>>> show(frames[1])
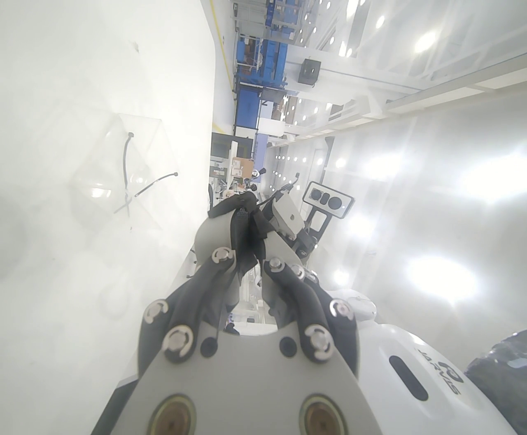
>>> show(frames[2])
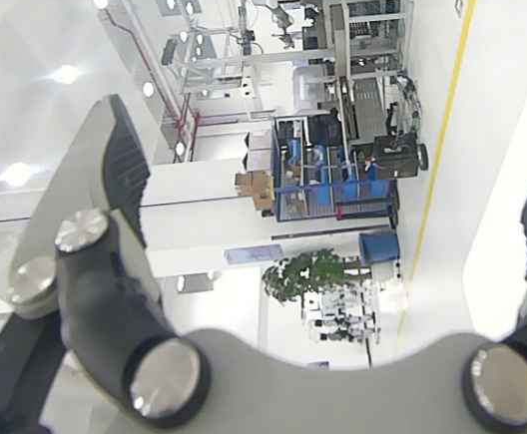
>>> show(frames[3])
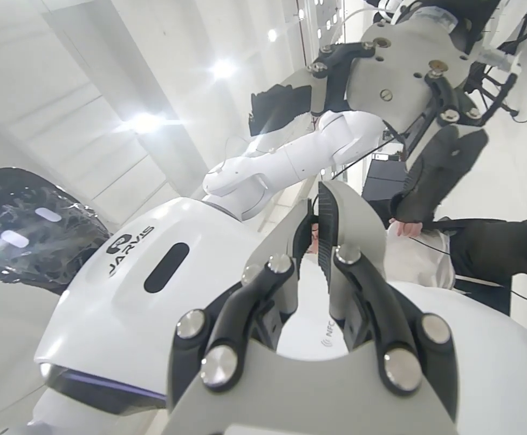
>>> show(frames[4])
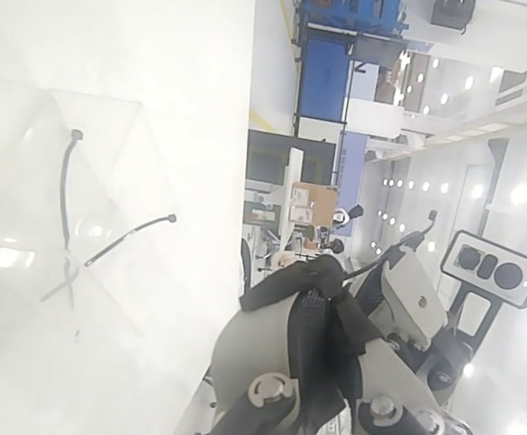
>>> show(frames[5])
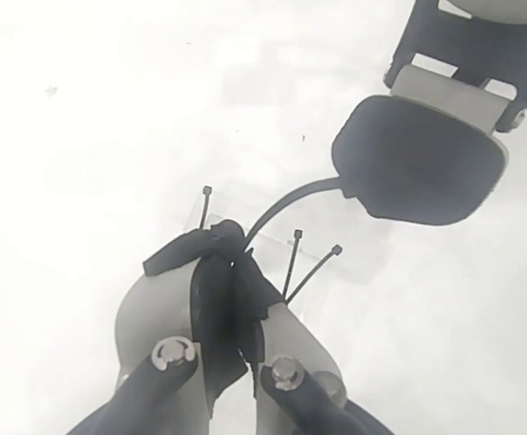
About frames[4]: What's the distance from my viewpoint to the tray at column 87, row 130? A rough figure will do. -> 0.3 m
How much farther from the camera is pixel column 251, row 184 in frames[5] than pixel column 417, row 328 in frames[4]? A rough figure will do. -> 0.1 m
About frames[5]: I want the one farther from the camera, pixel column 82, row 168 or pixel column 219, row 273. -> pixel column 82, row 168
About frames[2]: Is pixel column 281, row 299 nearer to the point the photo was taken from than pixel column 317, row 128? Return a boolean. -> false
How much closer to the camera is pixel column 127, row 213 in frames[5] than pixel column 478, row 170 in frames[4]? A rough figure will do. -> 5.6 m
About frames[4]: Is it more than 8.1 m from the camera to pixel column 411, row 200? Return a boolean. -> false
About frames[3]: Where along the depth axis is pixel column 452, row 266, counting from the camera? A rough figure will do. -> 0.8 m
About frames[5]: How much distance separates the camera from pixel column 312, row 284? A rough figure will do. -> 0.3 m
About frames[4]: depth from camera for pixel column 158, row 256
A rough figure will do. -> 0.4 m
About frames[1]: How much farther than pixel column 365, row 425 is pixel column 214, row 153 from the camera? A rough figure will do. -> 2.8 m
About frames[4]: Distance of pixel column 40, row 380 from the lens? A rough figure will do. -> 0.2 m
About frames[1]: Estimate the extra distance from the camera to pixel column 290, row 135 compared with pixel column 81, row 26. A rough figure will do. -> 6.1 m
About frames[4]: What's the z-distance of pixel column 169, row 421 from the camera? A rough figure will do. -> 0.4 m
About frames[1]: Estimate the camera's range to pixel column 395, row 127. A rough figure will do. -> 4.3 m
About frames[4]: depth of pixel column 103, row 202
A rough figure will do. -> 0.3 m
